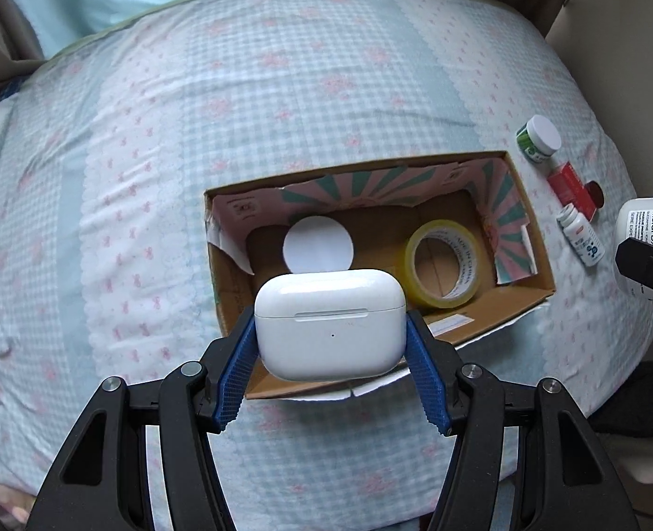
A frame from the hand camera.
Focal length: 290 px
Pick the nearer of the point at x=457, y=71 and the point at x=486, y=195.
point at x=486, y=195
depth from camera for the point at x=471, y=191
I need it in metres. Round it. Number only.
0.33
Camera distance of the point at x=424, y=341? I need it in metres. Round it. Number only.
0.09
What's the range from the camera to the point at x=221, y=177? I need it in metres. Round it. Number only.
0.32
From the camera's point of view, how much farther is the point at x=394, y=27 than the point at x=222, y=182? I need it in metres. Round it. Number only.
0.06
